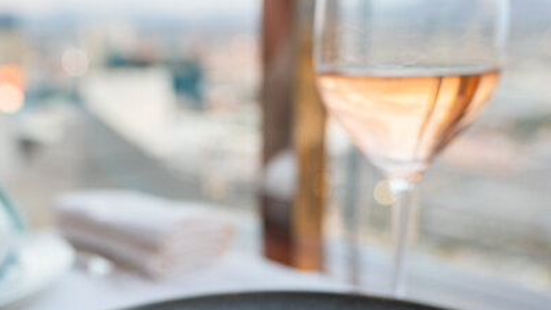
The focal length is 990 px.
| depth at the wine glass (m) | 0.480 |
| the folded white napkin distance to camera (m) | 0.617 |
